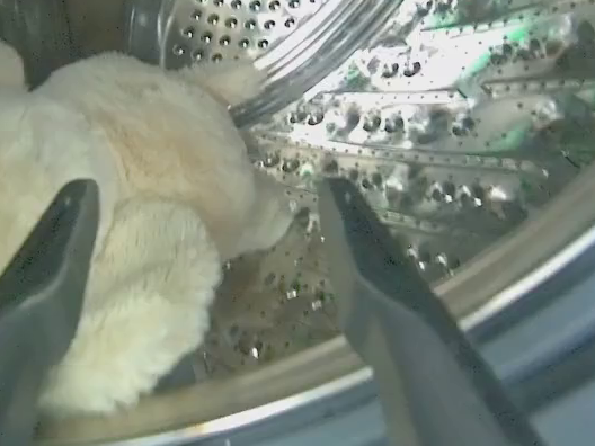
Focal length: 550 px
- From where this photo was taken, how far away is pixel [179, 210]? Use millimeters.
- 220 millimeters
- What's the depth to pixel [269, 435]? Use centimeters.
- 19.2 centimeters
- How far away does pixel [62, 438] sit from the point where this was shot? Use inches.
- 6.8 inches
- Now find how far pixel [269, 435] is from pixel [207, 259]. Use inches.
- 2.6 inches
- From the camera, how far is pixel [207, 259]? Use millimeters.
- 218 millimeters
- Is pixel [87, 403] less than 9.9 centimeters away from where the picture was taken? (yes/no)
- No
